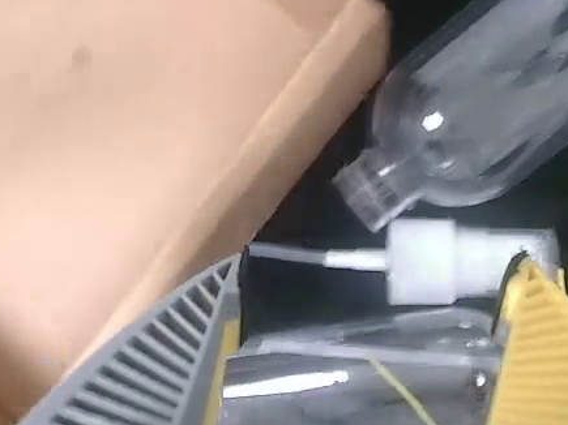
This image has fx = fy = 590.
Seen from the camera, which is farther off, point (282, 385) or point (359, 44)? -> point (282, 385)
quick q: point (126, 97) farther from cam than point (477, 258)? -> yep
Distance to point (354, 330) exceeds distance to point (542, 296) by how much (inches)? -> 2.4 inches
What's the straight distance from point (359, 44) over to point (542, 296) (inches)? -> 2.8 inches
